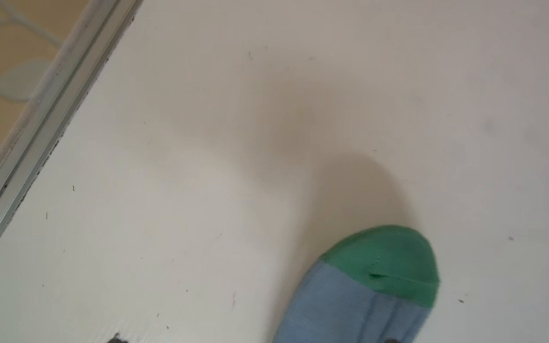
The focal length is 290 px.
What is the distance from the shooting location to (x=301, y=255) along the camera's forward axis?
175 millimetres

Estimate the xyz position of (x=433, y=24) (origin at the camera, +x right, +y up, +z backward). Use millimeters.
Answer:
(99, 86, -197)

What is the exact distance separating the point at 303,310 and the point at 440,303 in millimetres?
81

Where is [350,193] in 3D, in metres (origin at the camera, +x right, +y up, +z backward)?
(0.045, -0.013, -0.180)

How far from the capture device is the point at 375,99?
0.19 meters

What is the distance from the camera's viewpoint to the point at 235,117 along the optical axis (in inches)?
7.41

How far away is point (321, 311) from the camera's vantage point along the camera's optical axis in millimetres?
160

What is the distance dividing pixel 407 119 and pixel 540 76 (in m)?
0.08

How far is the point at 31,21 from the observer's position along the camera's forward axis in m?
0.20

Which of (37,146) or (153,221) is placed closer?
(153,221)

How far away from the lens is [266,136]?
0.610 ft

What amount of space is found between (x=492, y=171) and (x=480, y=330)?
0.281 feet

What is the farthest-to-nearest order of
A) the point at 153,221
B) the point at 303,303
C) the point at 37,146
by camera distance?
the point at 37,146 > the point at 153,221 > the point at 303,303

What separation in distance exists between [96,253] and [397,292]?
18.2 cm

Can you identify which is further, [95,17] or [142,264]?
[95,17]

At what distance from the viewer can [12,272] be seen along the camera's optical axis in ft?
0.57

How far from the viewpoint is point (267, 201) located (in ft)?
0.59

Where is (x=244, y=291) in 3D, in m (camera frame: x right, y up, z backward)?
(-0.019, -0.068, -0.172)

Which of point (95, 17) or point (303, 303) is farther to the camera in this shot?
point (95, 17)

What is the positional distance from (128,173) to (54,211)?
55mm

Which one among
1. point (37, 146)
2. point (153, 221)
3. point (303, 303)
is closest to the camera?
point (303, 303)

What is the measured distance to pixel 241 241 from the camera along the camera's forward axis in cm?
17.6

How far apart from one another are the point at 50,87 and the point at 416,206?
0.924ft
